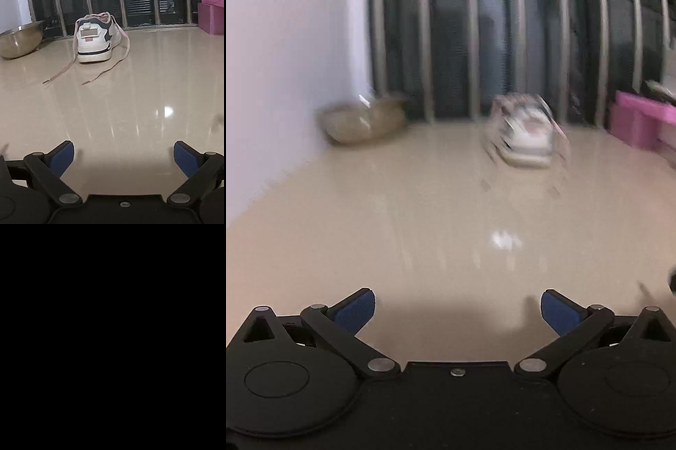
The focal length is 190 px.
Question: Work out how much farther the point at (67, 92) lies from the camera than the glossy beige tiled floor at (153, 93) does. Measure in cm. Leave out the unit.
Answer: 4.8

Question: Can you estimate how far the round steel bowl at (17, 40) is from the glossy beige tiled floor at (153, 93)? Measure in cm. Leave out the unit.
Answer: 54.4

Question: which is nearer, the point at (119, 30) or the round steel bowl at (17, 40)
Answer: point at (119, 30)

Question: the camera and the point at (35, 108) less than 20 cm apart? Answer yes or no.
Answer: No.

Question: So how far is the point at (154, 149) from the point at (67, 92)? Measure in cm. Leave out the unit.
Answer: 19.5

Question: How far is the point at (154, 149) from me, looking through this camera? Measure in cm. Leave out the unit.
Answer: 18.6

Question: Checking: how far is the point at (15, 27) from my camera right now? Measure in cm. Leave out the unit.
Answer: 77.0

